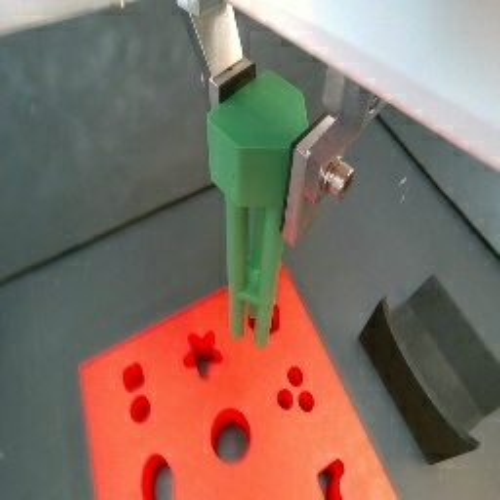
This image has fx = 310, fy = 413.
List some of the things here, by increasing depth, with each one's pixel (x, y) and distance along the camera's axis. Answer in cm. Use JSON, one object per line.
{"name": "red board with holes", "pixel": [161, 397], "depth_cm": 29.1}
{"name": "black curved block", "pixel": [436, 370], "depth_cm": 34.9}

